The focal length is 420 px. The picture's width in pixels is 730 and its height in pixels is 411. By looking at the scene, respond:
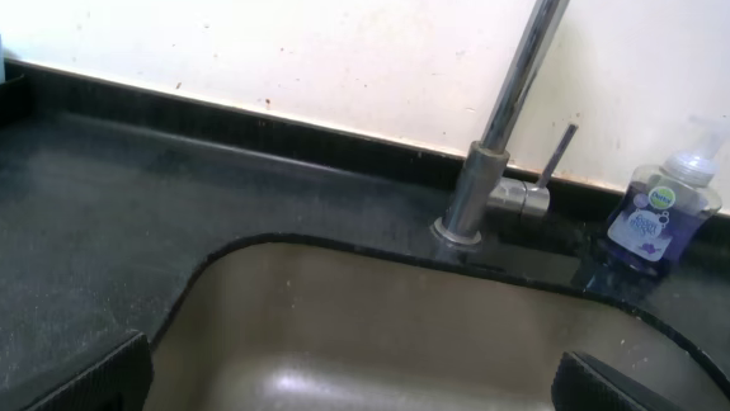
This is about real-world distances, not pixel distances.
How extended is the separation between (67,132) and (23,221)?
6.27 inches

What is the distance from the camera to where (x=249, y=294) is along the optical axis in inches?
13.21

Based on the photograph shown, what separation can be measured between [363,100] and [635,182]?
298mm

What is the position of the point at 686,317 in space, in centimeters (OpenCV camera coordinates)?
(29.5, 10.3, 38.5)

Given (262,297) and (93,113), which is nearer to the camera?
(262,297)

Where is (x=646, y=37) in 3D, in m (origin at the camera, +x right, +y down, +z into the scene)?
(0.284, -0.170, 0.431)

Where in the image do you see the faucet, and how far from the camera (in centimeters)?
(493, 126), 36.3 centimeters

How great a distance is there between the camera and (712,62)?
0.441 m

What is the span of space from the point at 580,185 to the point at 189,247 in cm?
42.8

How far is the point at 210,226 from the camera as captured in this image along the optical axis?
1.119ft

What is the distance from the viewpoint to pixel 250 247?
338 millimetres

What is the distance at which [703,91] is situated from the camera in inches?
17.93

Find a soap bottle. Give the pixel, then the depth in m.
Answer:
(663,215), 0.417 m

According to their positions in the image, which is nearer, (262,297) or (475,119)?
(262,297)

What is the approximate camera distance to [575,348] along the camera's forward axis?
39.6 centimetres

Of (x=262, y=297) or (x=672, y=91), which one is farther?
(x=672, y=91)

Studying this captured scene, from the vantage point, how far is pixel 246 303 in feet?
1.091

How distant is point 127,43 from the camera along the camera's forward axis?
428 mm

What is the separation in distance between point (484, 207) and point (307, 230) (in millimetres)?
164
